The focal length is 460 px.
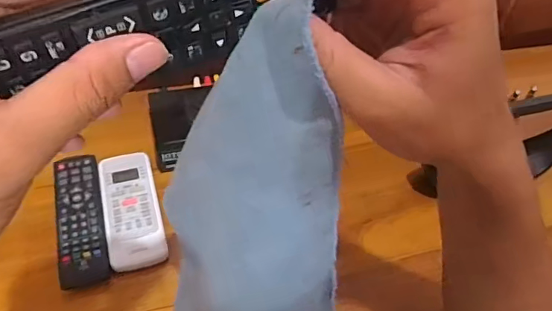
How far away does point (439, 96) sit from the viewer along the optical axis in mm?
184

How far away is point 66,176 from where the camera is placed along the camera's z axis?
0.469 meters

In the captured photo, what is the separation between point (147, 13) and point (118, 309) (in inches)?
12.98

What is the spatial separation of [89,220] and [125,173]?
0.209 ft

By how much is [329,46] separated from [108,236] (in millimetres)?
336

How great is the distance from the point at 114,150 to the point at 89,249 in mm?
163

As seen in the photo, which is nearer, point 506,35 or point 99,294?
point 99,294

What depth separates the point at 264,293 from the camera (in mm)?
274

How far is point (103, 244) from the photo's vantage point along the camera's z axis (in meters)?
0.430

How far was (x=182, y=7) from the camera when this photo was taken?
166 mm

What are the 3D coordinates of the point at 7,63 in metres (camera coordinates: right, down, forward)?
(-0.087, -0.030, 0.148)

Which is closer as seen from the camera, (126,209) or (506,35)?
(126,209)

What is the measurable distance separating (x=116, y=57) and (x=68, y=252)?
0.320 meters

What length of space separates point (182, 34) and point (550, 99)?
45.7 centimetres

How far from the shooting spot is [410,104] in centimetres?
18.3

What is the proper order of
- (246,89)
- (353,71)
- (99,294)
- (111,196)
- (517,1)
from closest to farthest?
(353,71) < (246,89) < (99,294) < (111,196) < (517,1)

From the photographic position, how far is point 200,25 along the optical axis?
0.581ft

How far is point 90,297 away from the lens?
16.34 inches

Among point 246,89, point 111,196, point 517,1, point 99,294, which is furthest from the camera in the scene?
point 517,1

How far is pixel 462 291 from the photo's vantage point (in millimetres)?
304

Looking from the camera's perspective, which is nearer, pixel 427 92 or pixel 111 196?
pixel 427 92

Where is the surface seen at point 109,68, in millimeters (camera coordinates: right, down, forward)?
(-56, -29, 154)

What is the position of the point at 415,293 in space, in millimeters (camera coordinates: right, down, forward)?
(140, 139, 464)
